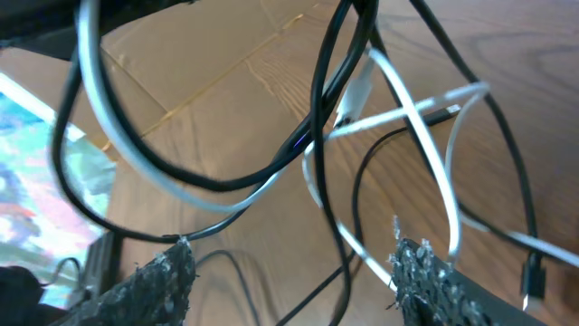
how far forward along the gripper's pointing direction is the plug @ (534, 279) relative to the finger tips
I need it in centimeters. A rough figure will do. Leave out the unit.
8
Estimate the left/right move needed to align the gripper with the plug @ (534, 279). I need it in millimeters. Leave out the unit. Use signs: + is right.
170
